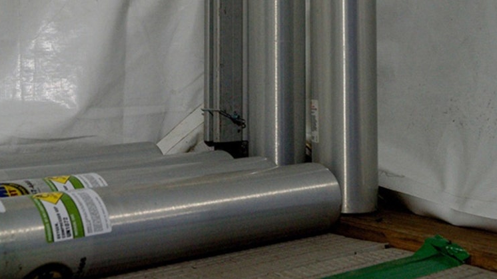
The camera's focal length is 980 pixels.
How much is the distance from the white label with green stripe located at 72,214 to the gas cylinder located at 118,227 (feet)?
~0.2 ft

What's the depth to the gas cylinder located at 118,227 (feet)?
The gas cylinder located at 118,227 sits about 4.4 ft away.

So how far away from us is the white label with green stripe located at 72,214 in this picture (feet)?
The white label with green stripe located at 72,214 sits about 4.3 ft away.

